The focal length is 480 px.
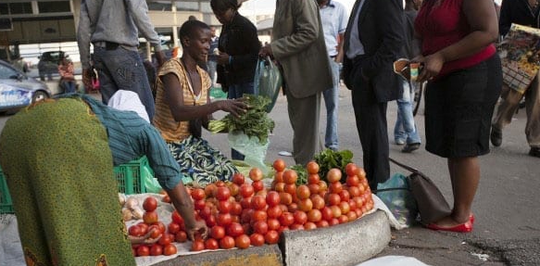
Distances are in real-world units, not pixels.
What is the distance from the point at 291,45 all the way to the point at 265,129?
82cm

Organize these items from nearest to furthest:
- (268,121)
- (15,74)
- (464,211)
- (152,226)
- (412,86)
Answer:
(152,226) < (464,211) < (268,121) < (412,86) < (15,74)

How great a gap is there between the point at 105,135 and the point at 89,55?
309cm

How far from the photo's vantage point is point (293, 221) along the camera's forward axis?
300cm

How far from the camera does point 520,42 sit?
5115 millimetres

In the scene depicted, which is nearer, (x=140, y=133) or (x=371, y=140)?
(x=140, y=133)

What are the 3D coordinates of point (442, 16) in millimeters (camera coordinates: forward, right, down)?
(3159, 1136, -770)

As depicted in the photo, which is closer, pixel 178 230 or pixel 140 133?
pixel 140 133

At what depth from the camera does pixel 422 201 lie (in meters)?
3.52

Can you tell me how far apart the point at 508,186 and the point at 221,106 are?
2.92 meters

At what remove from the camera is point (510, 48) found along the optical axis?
5143 mm

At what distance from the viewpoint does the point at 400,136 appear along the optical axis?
6488 millimetres

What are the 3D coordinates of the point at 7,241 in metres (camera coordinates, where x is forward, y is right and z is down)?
(3.48, -1.91, 0.79)

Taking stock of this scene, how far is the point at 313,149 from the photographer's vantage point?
4.71 m

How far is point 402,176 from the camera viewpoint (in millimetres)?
3724

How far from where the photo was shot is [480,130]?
320cm

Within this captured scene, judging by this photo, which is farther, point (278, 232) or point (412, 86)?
point (412, 86)

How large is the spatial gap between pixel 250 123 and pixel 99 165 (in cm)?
213

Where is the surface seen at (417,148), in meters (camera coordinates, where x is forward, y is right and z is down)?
(6.09, 1.87, 0.20)

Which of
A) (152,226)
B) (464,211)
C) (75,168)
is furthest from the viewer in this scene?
(464,211)

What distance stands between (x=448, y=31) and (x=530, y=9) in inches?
116

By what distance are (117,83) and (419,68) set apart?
9.62 feet

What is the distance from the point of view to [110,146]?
2.26m
